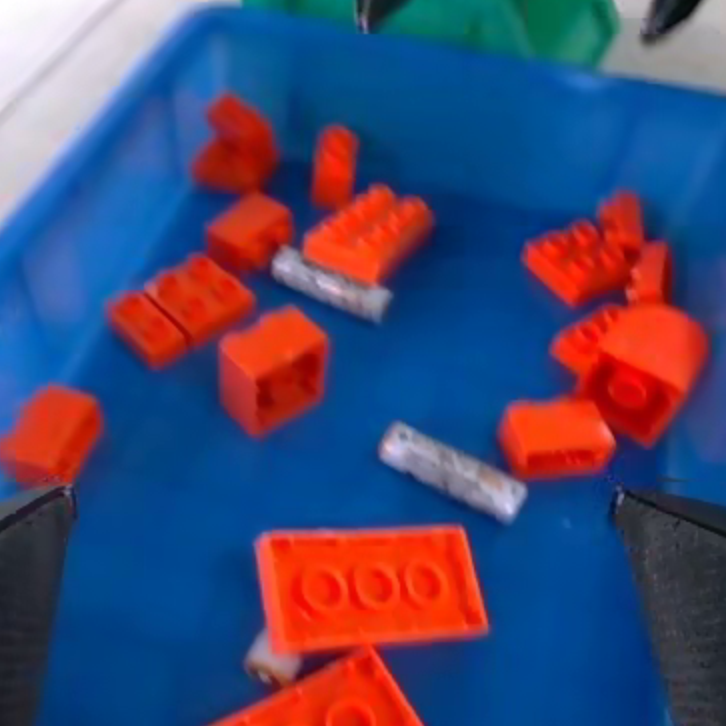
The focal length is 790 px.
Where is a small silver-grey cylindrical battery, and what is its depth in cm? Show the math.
Pixel: (465, 479)
Endpoints: (385, 438), (521, 506)
Size in pixels = √((521 − 385)² + (506 − 438)²) = 152 px
Actual size ≈ 4.5 cm
Distance from the camera = focal length × actual size / size in pixels = 790 × 4.5 / 152 = 23.4 cm
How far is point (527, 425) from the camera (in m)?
0.242
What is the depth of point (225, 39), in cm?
32.1
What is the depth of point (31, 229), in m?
0.226
